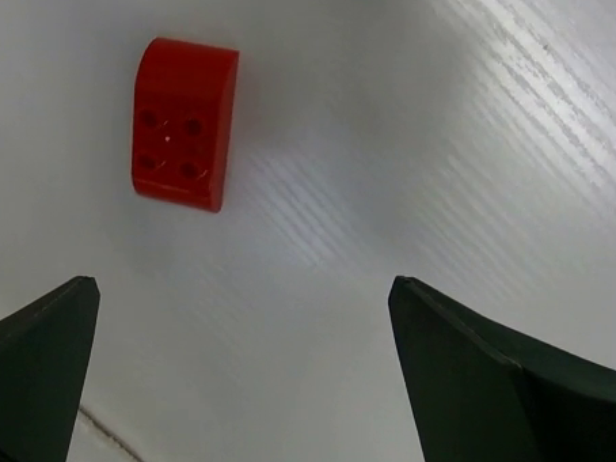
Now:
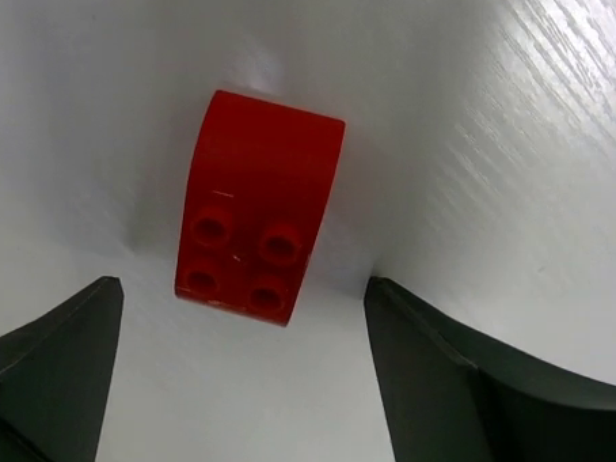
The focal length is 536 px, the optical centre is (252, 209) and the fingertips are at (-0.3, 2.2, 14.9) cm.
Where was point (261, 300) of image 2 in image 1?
[186, 173]
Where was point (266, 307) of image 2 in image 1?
[190, 177]
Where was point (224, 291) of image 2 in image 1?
[161, 170]
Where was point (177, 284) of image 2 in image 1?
[133, 176]
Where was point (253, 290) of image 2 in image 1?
[179, 165]
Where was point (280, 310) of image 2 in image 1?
[199, 179]
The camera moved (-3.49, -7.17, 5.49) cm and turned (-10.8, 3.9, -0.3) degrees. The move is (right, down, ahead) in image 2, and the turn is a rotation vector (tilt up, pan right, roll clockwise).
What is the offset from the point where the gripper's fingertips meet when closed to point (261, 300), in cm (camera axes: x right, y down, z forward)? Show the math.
Match in image 1: (186, 173)
Lens distortion: small
With the camera's turn undone = (186, 173) rotated by (10.8, -3.9, 0.3) degrees = (146, 67)
Parallax in y = 67 - 300 = -233 px
Pixels from centre = 67 - 209 = -142 px
Depth = (focal length · move down - pixels from centre · move ahead) / parallax = (536 · (-7.17) - (-142) · 5.49) / (-233) = (-3843.12 - (-779.58)) / (-233) = -3063.54 / (-233) = 13.1 cm
Right of the camera = (x - centre x) · depth / focal length = (261 - 252) · 13.1 / 536 = 0.2 cm
Down from the camera = (y - centre y) · depth / focal length = (300 - 209) · 13.1 / 536 = 2.2 cm
Offset = (right, down, depth) - fingertips = (0.2, 2.2, 13.1) - (-0.3, 2.2, 14.9) = (0.5, 0.0, -1.8) cm
Between the fingers? maybe
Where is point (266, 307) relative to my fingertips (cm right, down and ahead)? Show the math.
Match in image 1: (190, 177)
Lens distortion: small
With the camera's turn undone = (190, 177) rotated by (10.8, -3.9, 0.3) degrees = (151, 72)
Parallax in y = 72 - 307 = -235 px
Pixels from centre = 72 - 209 = -137 px
Depth = (focal length · move down - pixels from centre · move ahead) / parallax = (536 · (-7.17) - (-137) · 5.49) / (-235) = (-3843.12 - (-752.13)) / (-235) = -3090.99 / (-235) = 13.2 cm
Right of the camera = (x - centre x) · depth / focal length = (266 - 252) · 13.2 / 536 = 0.3 cm
Down from the camera = (y - centre y) · depth / focal length = (307 - 209) · 13.2 / 536 = 2.4 cm
Offset = (right, down, depth) - fingertips = (0.3, 2.4, 13.2) - (-0.3, 2.2, 14.9) = (0.6, 0.2, -1.7) cm
Between the fingers? maybe
